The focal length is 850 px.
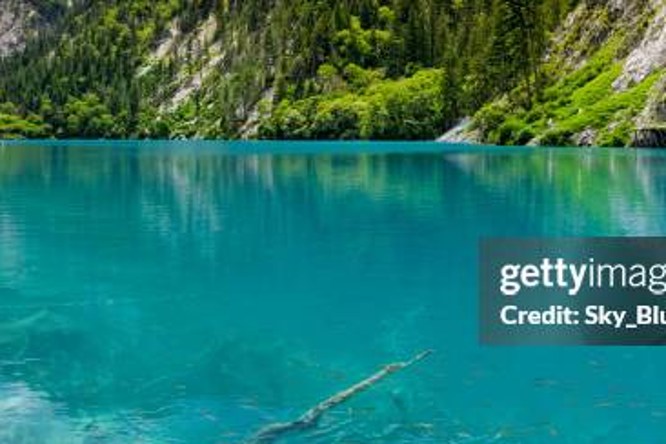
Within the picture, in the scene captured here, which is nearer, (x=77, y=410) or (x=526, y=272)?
(x=77, y=410)

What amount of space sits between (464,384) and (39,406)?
741cm

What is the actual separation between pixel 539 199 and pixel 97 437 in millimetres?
34650

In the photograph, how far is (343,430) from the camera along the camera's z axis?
44.1 ft

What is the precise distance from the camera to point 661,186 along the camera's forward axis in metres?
49.2

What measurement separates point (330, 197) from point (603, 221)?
1916 centimetres

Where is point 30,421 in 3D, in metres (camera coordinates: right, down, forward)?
(-4.90, 3.22, 14.25)

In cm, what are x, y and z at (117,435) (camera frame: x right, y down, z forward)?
(-330, 328, 1346)

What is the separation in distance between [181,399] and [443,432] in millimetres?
4764

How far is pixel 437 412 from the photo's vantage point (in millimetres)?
14009

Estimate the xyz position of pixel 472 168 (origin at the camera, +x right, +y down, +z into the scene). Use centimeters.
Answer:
(1218, -469, 7317)

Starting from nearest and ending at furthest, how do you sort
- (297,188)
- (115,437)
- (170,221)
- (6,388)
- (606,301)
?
1. (115,437)
2. (6,388)
3. (606,301)
4. (170,221)
5. (297,188)

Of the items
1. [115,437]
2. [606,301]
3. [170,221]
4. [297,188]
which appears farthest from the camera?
[297,188]

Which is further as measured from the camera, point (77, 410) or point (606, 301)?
point (606, 301)

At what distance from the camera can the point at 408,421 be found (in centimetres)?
1364

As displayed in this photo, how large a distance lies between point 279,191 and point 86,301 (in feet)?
103

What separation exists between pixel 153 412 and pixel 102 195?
139 ft

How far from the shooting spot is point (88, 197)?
53.7 metres

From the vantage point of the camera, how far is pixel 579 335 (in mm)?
18060

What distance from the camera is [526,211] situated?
3890cm

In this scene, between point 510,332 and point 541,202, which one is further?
point 541,202

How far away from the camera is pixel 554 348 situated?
17374 mm

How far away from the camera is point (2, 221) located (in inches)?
1616
